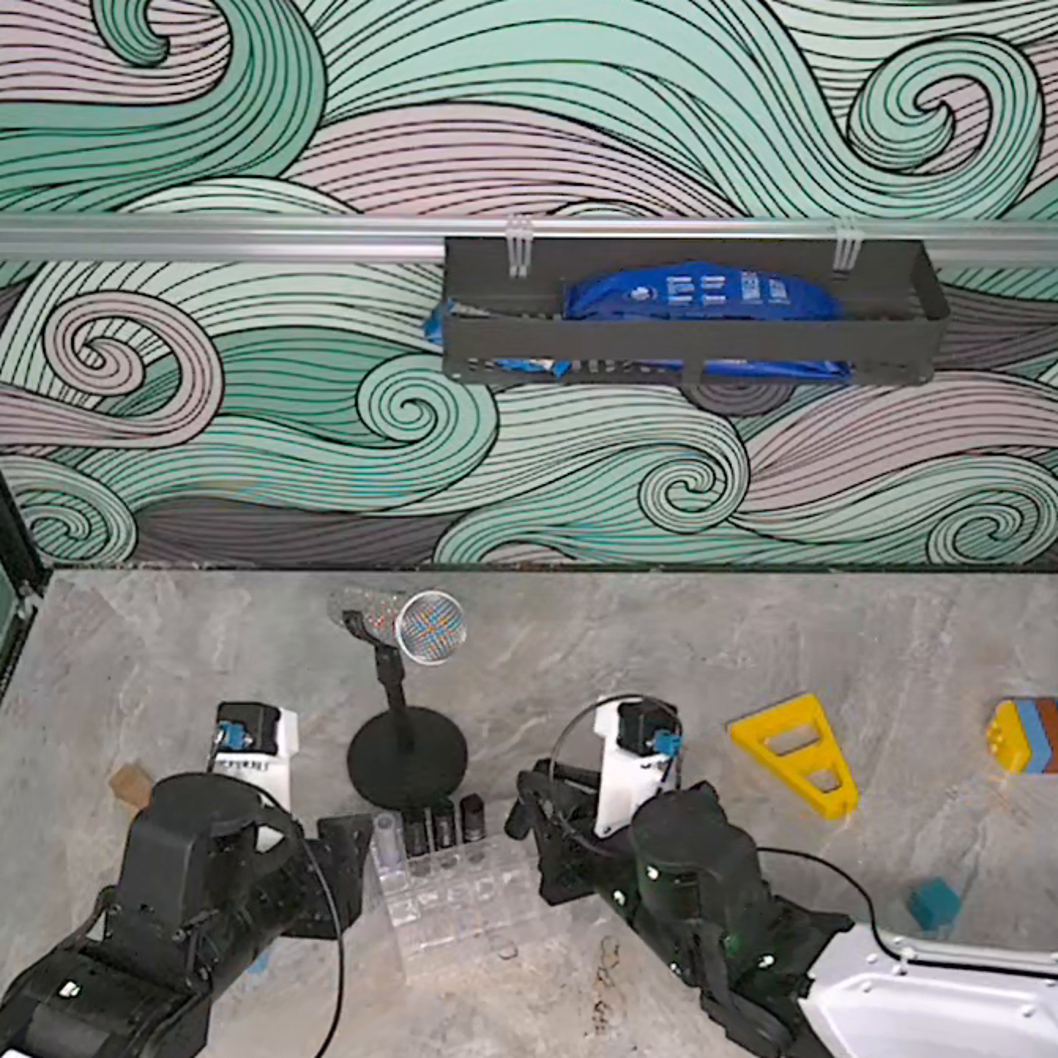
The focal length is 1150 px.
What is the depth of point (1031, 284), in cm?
102.9
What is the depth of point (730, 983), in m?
0.66
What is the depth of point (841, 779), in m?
1.05
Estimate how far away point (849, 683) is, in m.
1.15
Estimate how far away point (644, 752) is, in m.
0.71
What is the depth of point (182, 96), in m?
0.91
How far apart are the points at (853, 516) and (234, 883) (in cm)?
86.2
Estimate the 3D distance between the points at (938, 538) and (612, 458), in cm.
38.0
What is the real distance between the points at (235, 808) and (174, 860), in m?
0.04
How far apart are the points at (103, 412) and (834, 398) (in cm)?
72.1
